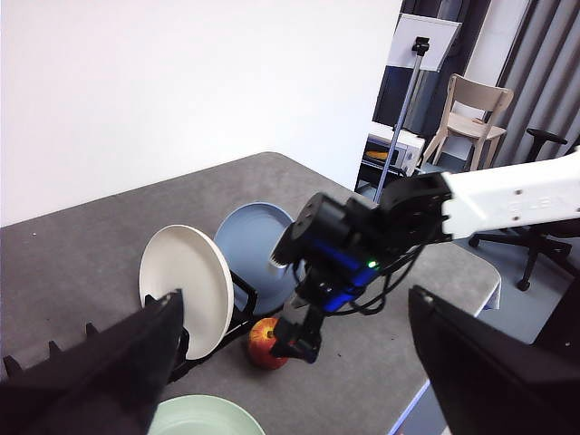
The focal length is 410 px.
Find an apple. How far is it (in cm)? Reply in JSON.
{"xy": [263, 339], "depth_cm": 61.7}
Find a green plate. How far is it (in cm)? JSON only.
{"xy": [186, 414], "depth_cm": 55.4}
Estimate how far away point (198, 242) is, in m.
0.60
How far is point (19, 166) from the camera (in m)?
0.79
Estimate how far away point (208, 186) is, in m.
1.08
